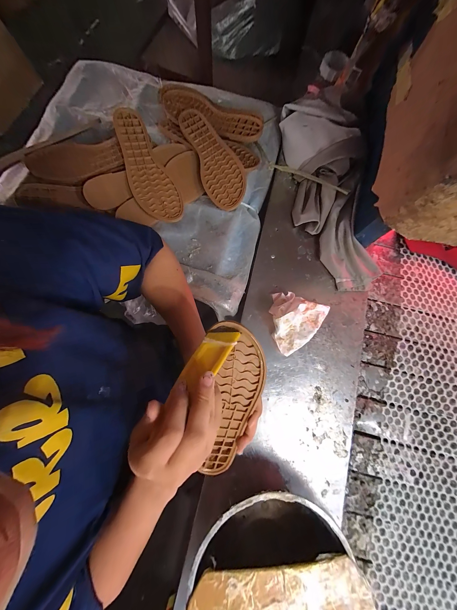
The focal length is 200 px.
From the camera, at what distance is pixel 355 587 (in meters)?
0.258

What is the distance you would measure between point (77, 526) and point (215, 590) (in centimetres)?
20.1

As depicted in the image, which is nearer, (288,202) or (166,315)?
(166,315)

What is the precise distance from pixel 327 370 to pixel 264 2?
92.7 centimetres

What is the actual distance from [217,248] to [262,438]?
359 millimetres

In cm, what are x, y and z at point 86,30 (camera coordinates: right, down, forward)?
(-100.4, -194.5, 143.8)

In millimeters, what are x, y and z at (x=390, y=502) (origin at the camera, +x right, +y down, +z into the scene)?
(288, 350, 360)

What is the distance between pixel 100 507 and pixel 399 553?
490 millimetres

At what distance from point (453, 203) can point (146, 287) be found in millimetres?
431

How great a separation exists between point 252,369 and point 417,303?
1.313 ft

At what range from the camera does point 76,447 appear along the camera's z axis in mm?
187

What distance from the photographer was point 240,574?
25.8 cm

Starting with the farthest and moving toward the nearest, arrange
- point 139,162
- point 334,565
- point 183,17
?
point 183,17
point 139,162
point 334,565

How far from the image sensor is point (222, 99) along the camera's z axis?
1.569ft

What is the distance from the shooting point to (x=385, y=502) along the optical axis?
35.9 cm

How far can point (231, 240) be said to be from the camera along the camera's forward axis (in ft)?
1.367

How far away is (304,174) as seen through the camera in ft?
1.389

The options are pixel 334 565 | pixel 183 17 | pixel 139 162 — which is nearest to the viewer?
pixel 334 565

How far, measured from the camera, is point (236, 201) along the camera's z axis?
0.408m

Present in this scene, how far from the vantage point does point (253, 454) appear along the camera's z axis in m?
0.345

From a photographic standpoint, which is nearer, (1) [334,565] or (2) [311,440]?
(1) [334,565]

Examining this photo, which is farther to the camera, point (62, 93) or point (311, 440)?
point (62, 93)

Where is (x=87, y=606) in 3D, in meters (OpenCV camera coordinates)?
(-0.159, 0.339, 0.228)
